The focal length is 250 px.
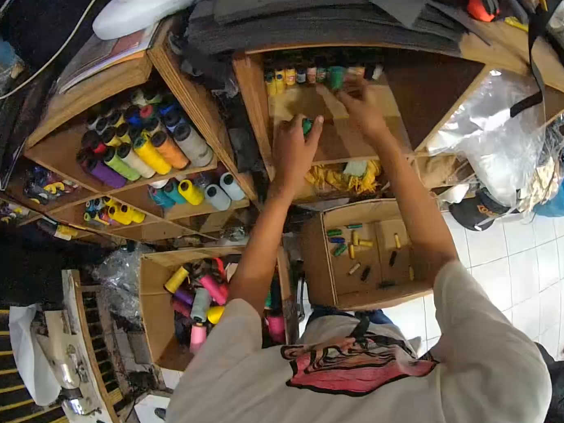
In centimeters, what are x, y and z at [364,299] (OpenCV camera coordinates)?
(30.7, 33.5, 86.9)

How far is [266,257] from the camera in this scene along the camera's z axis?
1.305 feet

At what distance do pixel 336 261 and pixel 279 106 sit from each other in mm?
608

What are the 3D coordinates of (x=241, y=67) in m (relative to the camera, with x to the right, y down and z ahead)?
(-0.056, -0.180, 0.278)

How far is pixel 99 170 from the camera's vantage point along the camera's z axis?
426 millimetres

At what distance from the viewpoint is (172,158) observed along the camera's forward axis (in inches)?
18.17

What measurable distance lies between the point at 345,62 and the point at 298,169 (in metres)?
0.329

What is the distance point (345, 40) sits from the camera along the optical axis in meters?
0.205

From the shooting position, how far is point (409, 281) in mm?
839

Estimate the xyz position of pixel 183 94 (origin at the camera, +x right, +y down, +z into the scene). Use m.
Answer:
(-0.150, -0.170, 0.320)

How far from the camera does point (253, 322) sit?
1.161 ft

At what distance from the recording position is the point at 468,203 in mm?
1180

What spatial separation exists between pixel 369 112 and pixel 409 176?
5.14 inches

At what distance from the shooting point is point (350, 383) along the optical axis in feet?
0.702

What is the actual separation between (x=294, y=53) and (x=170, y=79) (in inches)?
14.33

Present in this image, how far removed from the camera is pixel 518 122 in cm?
37.6
